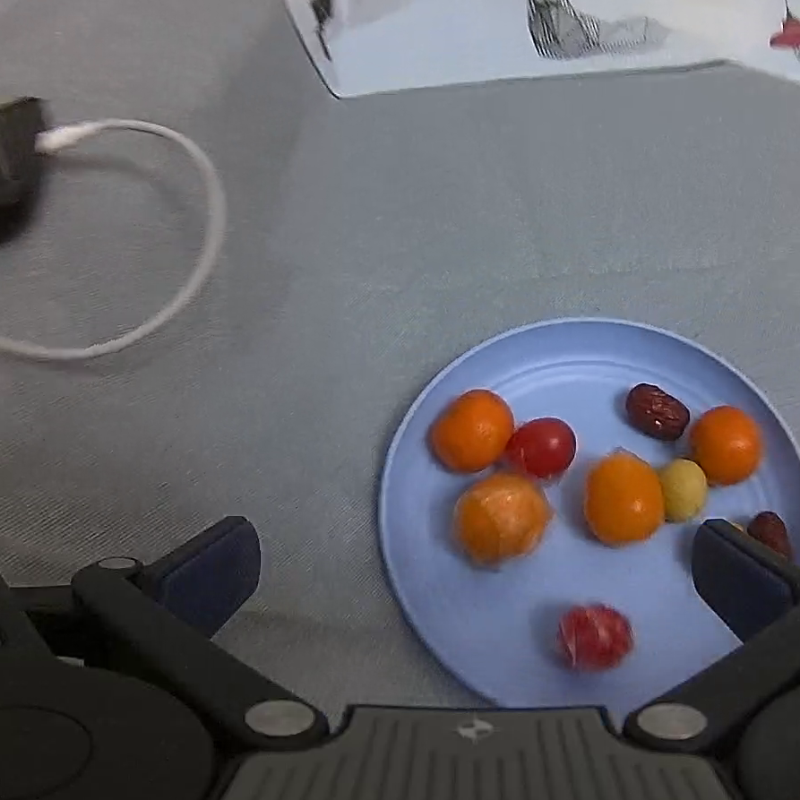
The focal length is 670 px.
<question>Can you estimate how wide the wrapped orange actually is? Report lengths in m.</question>
<answer>0.041 m</answer>
<question>Depth estimate for the blue plate, please. Report lengths in m.</question>
<answer>0.298 m</answer>
<question>What's the camera depth reading for the wrapped orange? Report lengths in m.</question>
<answer>0.263 m</answer>
